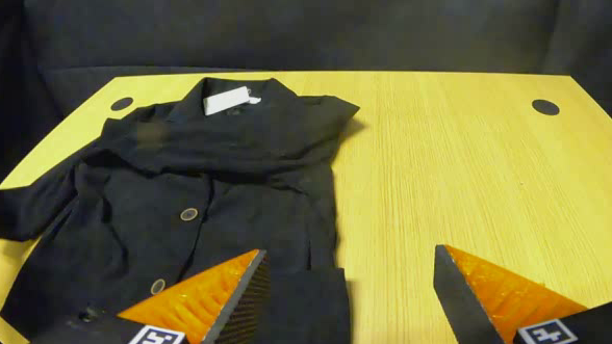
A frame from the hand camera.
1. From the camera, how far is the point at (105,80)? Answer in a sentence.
The depth of the point at (105,80) is 86.9 centimeters.
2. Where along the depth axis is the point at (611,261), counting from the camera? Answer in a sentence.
In this image, the depth of the point at (611,261) is roughly 24.2 centimeters.
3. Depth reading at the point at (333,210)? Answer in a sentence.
The estimated depth of the point at (333,210) from the camera is 36.1 centimeters.
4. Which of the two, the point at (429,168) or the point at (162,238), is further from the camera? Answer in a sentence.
Between the point at (162,238) and the point at (429,168), the one that lies farther from the camera is the point at (429,168).
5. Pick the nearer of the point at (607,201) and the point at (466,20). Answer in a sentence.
Weighing the point at (607,201) against the point at (466,20) for camera distance, the nearer is the point at (607,201).
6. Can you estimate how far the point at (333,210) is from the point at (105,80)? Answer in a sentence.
The distance separating the point at (105,80) and the point at (333,210) is roughly 88.4 centimeters.
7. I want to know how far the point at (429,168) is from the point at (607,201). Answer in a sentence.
The estimated distance from the point at (607,201) to the point at (429,168) is 24.7 centimeters.
